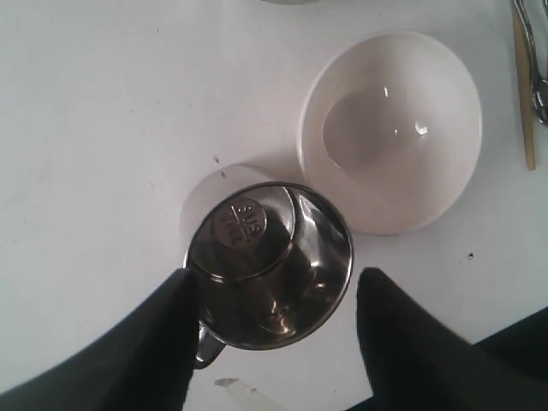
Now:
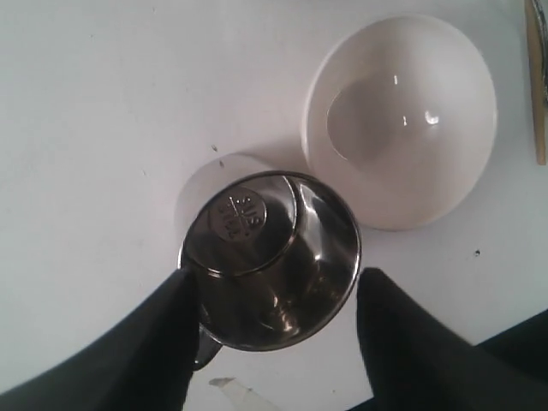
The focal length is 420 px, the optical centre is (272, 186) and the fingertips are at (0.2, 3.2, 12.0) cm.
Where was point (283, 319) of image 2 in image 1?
[282, 323]
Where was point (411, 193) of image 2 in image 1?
[402, 199]
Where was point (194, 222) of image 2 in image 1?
[198, 230]
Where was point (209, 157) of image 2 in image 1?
[211, 169]
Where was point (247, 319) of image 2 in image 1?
[248, 321]
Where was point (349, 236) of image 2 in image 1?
[343, 244]
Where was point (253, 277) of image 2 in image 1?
[253, 282]
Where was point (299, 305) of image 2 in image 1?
[296, 309]
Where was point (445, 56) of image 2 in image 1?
[433, 70]
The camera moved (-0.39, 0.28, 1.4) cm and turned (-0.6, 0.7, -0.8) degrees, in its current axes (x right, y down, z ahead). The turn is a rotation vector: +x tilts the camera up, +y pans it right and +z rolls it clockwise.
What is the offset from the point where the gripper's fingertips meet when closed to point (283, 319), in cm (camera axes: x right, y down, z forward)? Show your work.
In image 1: (282, 323)
Lens distortion: small
With the camera's turn undone = (282, 323) rotated by (0.6, -0.7, 0.8) degrees = (275, 318)
Disparity in x = 275 - 283 = -8 px, too small to triangulate
Estimated depth: about 20.8 cm
Right of the camera = (x - centre x) * depth / focal length = (283 - 272) * 20.8 / 420 = 0.5 cm
Down from the camera = (y - centre y) * depth / focal length = (319 - 186) * 20.8 / 420 = 6.6 cm
Offset = (right, down, depth) - fingertips = (0.5, 6.6, 20.8) - (0.2, 3.2, 12.0) = (0.3, 3.4, 8.8) cm
Between the fingers? no
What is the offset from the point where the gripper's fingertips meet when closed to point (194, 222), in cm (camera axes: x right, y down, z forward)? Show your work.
In image 1: (198, 230)
Lens distortion: small
With the camera's turn undone = (198, 230) rotated by (0.6, -0.7, 0.8) degrees = (192, 225)
Disparity in y = 225 - 222 = 3 px, too small to triangulate
Estimated depth: about 17.2 cm
Right of the camera = (x - centre x) * depth / focal length = (194 - 272) * 17.2 / 420 = -3.2 cm
Down from the camera = (y - centre y) * depth / focal length = (222 - 186) * 17.2 / 420 = 1.5 cm
Offset = (right, down, depth) - fingertips = (-3.2, 1.5, 17.2) - (0.2, 3.2, 12.0) = (-3.4, -1.7, 5.2) cm
Between the fingers? no
